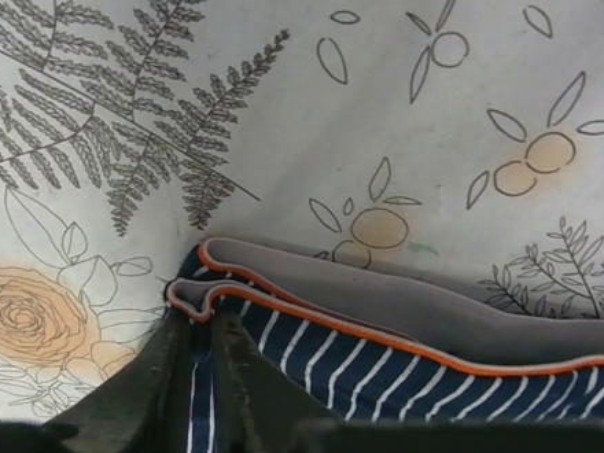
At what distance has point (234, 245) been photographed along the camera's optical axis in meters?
0.139

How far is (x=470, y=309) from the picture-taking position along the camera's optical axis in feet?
0.490

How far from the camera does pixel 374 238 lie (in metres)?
0.140

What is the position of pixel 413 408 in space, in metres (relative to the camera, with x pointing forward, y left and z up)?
(0.158, -0.028, -0.047)

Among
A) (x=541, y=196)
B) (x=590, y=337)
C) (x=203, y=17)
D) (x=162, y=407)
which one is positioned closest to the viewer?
(x=162, y=407)

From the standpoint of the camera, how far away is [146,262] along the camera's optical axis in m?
0.143

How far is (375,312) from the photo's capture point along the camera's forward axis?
0.150m

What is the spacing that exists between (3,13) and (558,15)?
101 millimetres

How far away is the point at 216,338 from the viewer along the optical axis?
12.1 centimetres

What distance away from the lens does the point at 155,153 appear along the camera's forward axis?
126 mm

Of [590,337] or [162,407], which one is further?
[590,337]

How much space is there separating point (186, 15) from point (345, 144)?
0.041m

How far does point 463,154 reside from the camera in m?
0.128

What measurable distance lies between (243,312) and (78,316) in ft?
0.158

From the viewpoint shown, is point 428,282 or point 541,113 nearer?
point 541,113

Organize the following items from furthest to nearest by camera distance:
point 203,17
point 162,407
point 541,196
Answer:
point 541,196 → point 203,17 → point 162,407

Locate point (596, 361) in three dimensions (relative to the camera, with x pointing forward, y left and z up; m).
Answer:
(0.151, -0.068, -0.032)

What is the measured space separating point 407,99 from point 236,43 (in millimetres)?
35

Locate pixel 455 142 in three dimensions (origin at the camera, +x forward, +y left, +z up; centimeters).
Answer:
(12.6, -3.0, 1.7)

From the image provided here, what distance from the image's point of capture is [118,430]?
72 millimetres

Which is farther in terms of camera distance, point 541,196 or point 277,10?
point 541,196

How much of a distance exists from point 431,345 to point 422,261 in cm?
2.4

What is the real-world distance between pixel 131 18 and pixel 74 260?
2.50 inches
